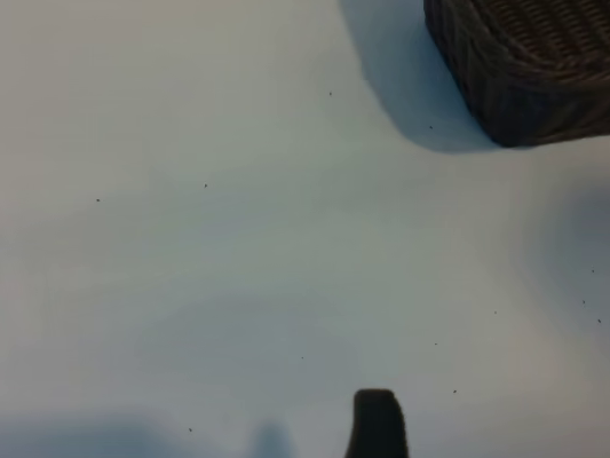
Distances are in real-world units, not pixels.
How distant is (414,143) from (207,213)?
1.48 inches

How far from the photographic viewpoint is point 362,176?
101 millimetres

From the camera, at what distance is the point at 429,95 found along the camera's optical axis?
10.6cm

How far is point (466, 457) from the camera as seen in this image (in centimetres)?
8.4

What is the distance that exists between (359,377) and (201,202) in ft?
0.127

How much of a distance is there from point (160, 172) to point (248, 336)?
33 millimetres

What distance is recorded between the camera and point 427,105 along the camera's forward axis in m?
0.106

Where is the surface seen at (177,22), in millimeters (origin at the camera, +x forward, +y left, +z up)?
(114, 24, 40)

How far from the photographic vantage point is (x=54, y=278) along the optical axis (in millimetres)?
95

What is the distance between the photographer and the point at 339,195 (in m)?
0.100

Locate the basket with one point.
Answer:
(540, 66)

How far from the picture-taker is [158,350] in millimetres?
90

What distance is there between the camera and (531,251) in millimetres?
96

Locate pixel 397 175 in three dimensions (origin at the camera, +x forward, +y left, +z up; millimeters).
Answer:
(101, -16, 9)

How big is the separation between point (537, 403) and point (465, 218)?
30 mm
